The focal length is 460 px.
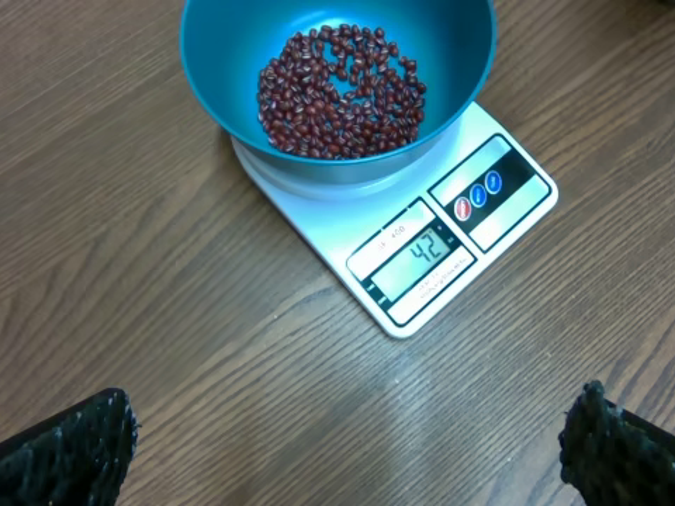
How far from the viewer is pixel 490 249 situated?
0.29m

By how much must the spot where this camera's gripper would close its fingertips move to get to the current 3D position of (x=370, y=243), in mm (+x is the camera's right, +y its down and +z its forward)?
(18, -40, 193)

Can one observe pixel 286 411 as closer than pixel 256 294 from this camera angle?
Yes

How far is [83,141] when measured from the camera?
0.35 metres

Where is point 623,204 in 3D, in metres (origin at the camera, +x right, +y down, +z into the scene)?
(0.200, -0.034, 0.309)

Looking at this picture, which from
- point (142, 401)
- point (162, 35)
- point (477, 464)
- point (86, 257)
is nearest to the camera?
point (477, 464)

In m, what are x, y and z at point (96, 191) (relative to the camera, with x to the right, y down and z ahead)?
(-0.172, -0.044, 0.333)

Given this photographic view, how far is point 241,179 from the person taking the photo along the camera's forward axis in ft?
1.08

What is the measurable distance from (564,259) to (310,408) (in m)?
0.19

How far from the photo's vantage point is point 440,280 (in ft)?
0.93

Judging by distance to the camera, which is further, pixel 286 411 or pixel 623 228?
pixel 623 228

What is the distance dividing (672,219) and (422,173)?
0.588 feet

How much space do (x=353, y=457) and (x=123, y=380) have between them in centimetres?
15.2

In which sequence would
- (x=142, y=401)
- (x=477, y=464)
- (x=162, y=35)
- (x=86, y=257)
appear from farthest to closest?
(x=162, y=35), (x=86, y=257), (x=142, y=401), (x=477, y=464)

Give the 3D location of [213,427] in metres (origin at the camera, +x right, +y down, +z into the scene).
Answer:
(-0.076, 0.107, 0.281)

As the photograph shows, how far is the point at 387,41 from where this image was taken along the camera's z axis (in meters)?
0.31

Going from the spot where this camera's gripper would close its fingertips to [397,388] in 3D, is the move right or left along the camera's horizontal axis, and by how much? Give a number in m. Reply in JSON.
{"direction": "right", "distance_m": 0.034}

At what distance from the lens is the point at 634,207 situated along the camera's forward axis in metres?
0.31

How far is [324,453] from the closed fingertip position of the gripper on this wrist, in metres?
0.20

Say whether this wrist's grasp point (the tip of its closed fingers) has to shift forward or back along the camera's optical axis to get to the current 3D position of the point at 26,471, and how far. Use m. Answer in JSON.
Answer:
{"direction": "back", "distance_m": 0.027}

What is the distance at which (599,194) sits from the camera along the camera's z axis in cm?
31.2

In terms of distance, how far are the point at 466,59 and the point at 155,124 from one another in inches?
9.00

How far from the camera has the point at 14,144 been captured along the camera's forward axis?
34.9 centimetres

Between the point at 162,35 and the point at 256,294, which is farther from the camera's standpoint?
the point at 162,35

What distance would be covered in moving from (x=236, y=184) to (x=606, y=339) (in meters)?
0.27

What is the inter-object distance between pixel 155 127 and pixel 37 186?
93 mm

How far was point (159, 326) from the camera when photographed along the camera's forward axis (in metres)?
0.30
